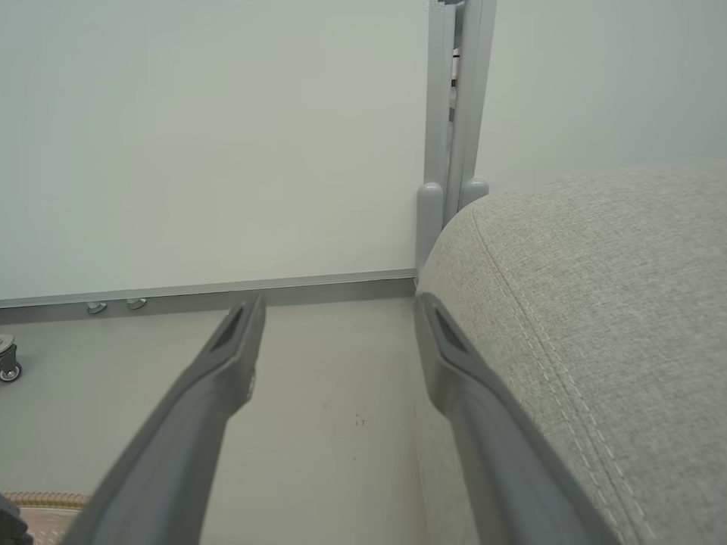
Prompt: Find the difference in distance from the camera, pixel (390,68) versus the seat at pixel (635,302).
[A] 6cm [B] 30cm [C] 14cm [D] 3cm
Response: B

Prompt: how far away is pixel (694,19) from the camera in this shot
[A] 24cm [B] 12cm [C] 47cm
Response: C

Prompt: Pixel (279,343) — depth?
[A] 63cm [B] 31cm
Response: A

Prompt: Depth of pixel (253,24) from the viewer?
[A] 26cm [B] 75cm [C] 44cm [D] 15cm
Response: C

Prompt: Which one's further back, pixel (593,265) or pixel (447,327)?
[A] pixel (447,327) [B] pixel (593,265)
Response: B

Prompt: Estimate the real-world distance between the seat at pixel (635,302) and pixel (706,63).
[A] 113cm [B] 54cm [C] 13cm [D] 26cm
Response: B

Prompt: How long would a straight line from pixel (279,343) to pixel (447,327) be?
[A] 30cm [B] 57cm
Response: B

